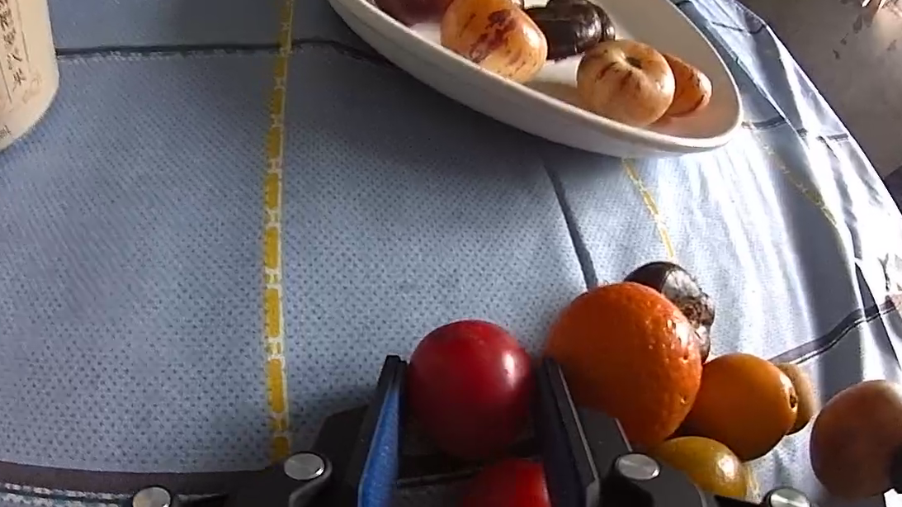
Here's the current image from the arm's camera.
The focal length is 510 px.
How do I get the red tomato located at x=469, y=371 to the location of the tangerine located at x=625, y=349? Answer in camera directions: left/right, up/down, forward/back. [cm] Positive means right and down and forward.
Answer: (+3.8, -0.2, +0.9)
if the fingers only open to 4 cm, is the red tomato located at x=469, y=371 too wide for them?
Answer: No.
